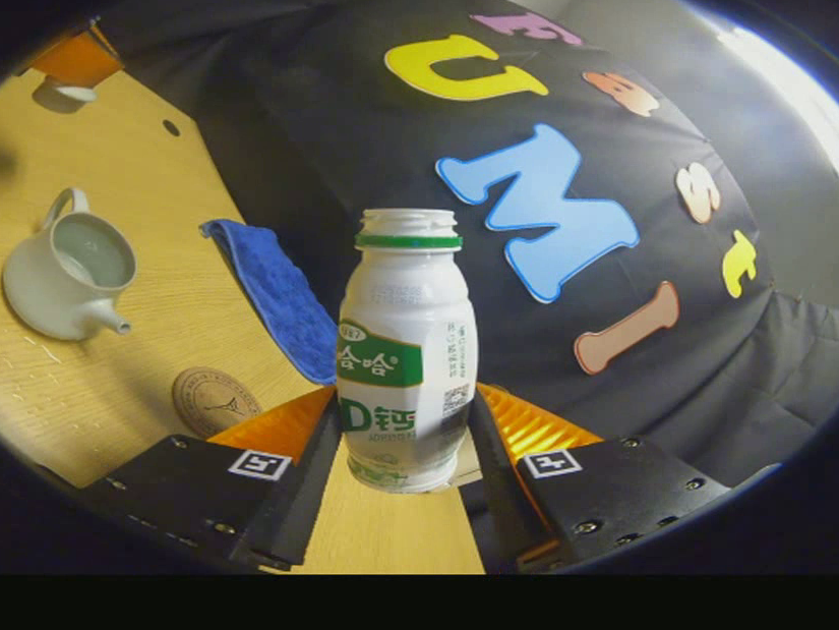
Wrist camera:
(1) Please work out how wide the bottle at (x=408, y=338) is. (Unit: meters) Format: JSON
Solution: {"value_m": 0.054}
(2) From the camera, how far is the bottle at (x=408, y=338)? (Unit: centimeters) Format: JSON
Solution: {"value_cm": 11.4}
